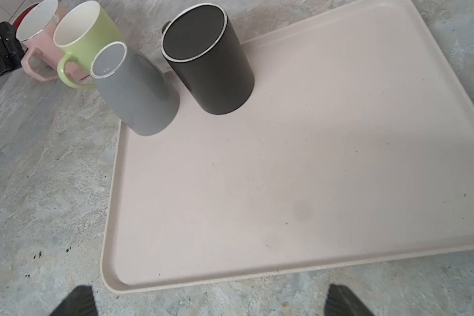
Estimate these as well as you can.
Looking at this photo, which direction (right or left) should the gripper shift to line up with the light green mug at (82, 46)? left
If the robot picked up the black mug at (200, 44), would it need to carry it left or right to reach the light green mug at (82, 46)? left
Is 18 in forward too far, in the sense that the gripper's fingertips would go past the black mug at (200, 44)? yes
